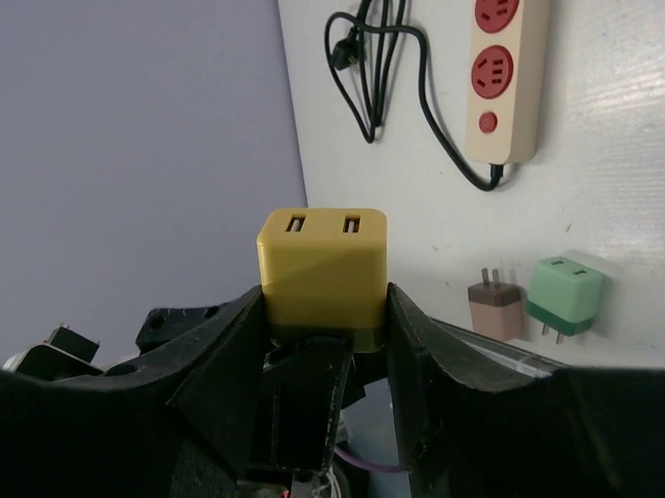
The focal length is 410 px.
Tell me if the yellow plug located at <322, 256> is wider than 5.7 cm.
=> No
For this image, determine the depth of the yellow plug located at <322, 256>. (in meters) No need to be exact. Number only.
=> 0.12
